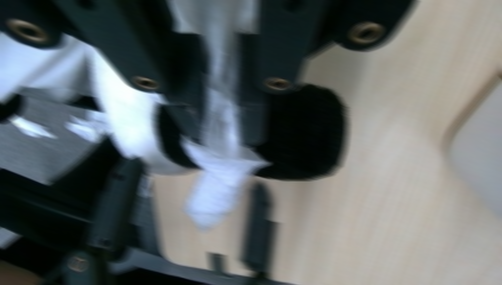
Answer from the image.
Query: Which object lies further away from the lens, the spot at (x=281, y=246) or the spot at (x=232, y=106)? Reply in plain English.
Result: Ranking the spot at (x=281, y=246) and the spot at (x=232, y=106) by depth, the farther comes out as the spot at (x=281, y=246).
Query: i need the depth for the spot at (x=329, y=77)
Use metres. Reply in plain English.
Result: The spot at (x=329, y=77) sits 0.230 m from the camera.
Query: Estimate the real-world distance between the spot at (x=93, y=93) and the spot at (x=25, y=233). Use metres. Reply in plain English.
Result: Taking depth into account, the spot at (x=93, y=93) and the spot at (x=25, y=233) are 0.217 m apart.
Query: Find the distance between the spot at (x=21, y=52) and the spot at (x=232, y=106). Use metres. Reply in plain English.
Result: The distance from the spot at (x=21, y=52) to the spot at (x=232, y=106) is 0.330 m.
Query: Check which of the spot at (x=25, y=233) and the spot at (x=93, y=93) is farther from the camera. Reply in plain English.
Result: From the camera's viewpoint, the farther of the spot at (x=25, y=233) and the spot at (x=93, y=93) is the spot at (x=93, y=93).
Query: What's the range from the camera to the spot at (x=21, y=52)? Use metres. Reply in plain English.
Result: In this image, the depth of the spot at (x=21, y=52) is roughly 0.286 m.
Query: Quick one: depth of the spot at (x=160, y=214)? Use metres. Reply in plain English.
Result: In camera coordinates, the spot at (x=160, y=214) has a depth of 0.339 m.
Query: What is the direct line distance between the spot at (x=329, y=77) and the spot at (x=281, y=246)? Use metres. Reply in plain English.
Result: The spot at (x=329, y=77) and the spot at (x=281, y=246) sit about 0.223 m from each other.
